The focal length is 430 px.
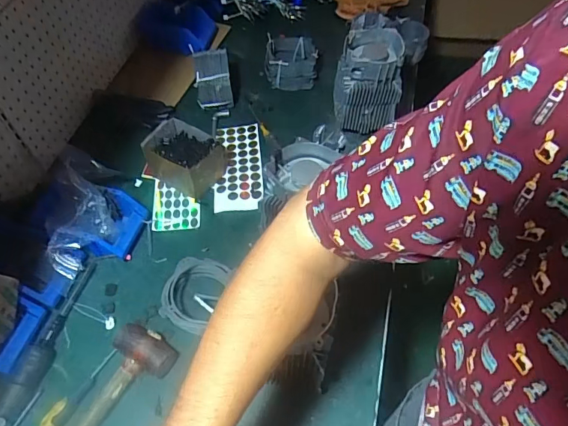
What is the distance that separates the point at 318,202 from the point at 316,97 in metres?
0.810

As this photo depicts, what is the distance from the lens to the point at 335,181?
1.091ft

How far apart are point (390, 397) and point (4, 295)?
1229mm

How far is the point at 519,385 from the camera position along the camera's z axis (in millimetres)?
229

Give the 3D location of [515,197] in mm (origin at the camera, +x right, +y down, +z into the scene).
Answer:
(119, -8, 226)

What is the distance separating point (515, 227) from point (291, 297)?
0.181 meters

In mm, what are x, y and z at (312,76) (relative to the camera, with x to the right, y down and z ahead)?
(72, -350, 1116)

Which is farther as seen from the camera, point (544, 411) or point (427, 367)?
point (427, 367)

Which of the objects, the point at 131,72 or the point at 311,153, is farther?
the point at 131,72

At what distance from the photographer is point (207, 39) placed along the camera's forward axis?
3.866 feet

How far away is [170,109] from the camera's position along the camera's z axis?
3.394 ft

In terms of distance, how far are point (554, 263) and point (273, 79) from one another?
982mm

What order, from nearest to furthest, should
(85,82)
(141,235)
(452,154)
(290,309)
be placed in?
(452,154) < (290,309) < (141,235) < (85,82)

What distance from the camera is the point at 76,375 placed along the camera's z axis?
0.689 meters

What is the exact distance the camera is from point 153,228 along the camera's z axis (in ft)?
2.820

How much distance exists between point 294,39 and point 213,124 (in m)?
0.353

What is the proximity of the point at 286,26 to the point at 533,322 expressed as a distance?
120.2 cm

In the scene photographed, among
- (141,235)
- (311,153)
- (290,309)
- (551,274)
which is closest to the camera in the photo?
(551,274)

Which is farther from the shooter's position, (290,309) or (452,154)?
(290,309)

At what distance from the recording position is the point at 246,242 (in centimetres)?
85.2

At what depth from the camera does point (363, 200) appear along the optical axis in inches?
12.03

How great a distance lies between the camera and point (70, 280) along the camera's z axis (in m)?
0.740

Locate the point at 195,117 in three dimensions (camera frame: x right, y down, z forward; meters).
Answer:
(-0.211, -0.227, 1.028)
